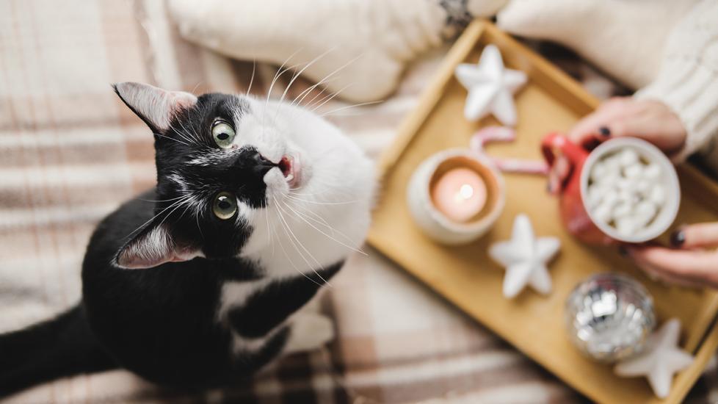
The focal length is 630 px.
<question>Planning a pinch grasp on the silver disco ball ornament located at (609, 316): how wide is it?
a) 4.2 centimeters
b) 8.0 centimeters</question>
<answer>b) 8.0 centimeters</answer>
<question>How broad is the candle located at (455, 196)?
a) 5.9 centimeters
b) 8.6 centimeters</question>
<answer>b) 8.6 centimeters</answer>
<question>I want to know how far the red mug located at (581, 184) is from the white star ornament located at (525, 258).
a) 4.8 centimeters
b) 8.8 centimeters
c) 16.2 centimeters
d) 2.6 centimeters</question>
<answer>b) 8.8 centimeters</answer>
